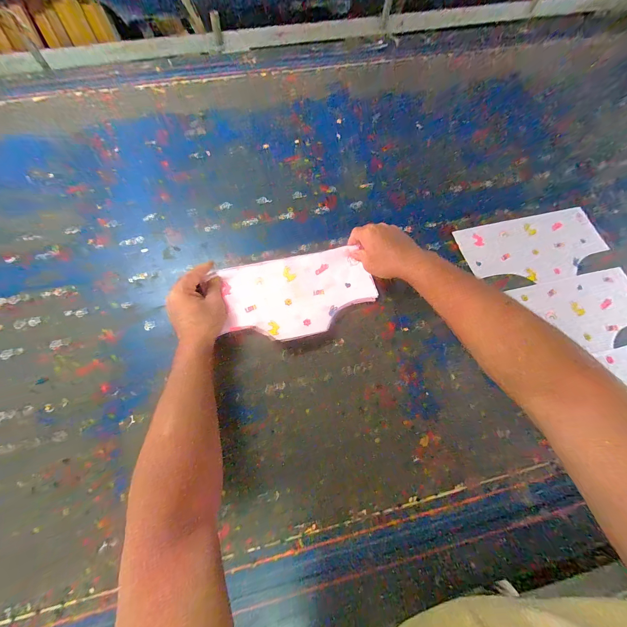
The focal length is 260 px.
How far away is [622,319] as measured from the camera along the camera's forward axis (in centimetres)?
50.6

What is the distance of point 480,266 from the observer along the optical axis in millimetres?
533

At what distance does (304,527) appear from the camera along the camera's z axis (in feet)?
1.24

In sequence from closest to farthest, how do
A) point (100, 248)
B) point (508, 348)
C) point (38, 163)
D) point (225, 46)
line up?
point (508, 348)
point (100, 248)
point (38, 163)
point (225, 46)

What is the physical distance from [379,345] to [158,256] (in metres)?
0.46

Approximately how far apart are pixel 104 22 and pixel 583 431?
7.118ft

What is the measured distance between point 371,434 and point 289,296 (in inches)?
10.60

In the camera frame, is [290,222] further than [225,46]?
No

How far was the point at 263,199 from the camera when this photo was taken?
1.849 ft

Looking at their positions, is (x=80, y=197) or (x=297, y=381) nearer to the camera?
(x=297, y=381)

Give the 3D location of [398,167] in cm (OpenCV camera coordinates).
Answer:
(19.1, -32.7, 59.4)

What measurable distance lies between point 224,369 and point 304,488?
0.717 feet

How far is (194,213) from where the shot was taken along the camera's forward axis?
1.816 ft

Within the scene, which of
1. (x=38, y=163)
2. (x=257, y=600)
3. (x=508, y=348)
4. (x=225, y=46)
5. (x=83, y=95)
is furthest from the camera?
(x=225, y=46)

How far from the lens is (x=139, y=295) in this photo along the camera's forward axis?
0.50 metres

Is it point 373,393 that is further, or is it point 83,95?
point 83,95

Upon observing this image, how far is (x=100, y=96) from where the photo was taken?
66.5cm

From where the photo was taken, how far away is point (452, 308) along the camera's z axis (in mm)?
371

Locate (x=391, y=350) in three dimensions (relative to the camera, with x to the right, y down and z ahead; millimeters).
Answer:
(138, 66, 470)

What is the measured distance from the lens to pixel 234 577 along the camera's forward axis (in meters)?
0.36

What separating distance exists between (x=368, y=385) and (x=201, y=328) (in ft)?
0.95

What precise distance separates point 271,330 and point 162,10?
1618mm

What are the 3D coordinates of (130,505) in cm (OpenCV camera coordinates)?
(-19.2, 20.1, 27.8)
